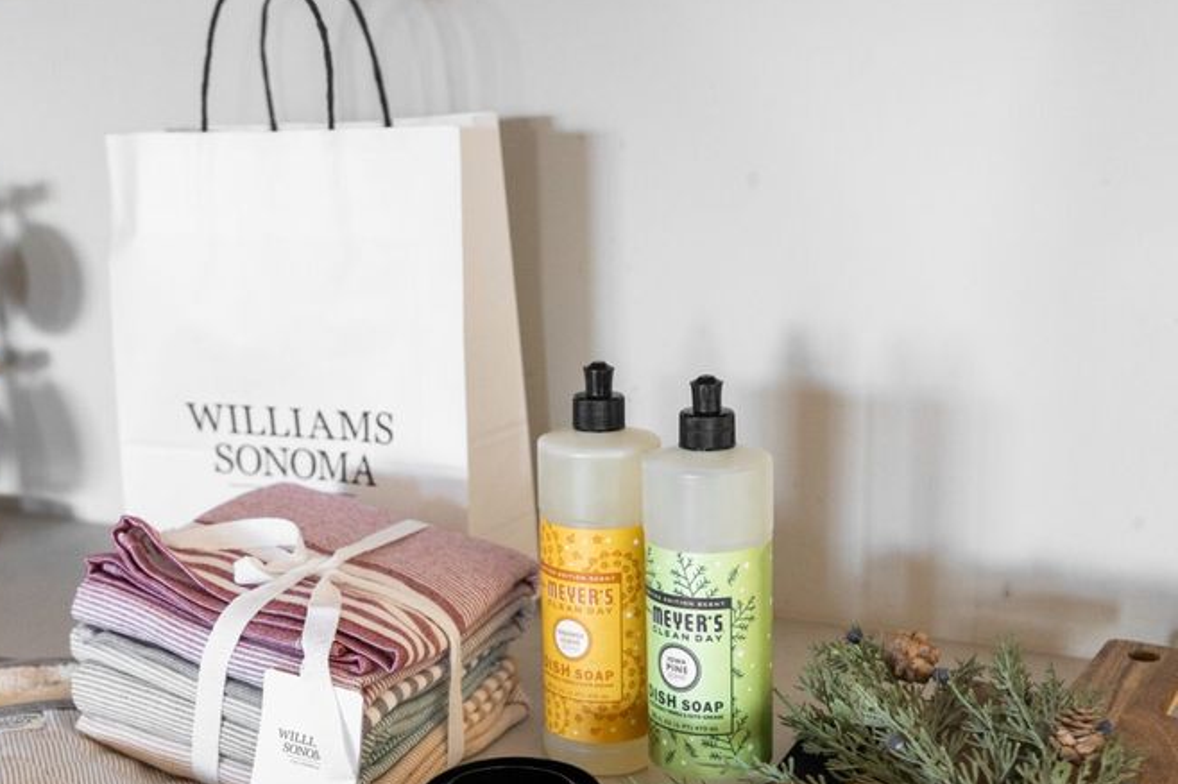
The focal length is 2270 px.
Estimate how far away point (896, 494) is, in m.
1.370
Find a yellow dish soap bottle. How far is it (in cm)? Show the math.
Pixel: (593, 582)
Opposite edges: (593, 360), (598, 772)
Size in the image = sqrt((598 - 593)^2 + (772 - 360)^2) = 412 px
True size: about 20.9 cm
Distance = focal length * true size / size in the image = 2270 * 20.9 / 412 = 115.2 cm
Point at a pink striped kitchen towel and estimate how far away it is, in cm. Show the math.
Pixel: (274, 636)
Opposite edges: (81, 584), (530, 596)
Size in the image = sqrt((530 - 81)^2 + (596 - 584)^2) = 449 px
True size: about 23.2 cm
Distance = focal length * true size / size in the image = 2270 * 23.2 / 449 = 117.3 cm
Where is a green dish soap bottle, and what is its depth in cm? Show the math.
Pixel: (706, 596)
Opposite edges: (706, 374), (711, 781)
Size in the image = sqrt((711 - 706)^2 + (781 - 374)^2) = 407 px
True size: about 19.7 cm
Distance = focal length * true size / size in the image = 2270 * 19.7 / 407 = 109.9 cm
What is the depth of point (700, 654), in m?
1.098
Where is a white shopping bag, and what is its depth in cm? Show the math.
Pixel: (321, 317)
Opposite edges: (111, 183), (530, 459)
Size in the image = sqrt((530 - 111)^2 + (459 - 183)^2) = 502 px
True size: about 30.4 cm
Distance = focal length * true size / size in the image = 2270 * 30.4 / 502 = 137.5 cm
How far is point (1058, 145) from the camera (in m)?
1.271
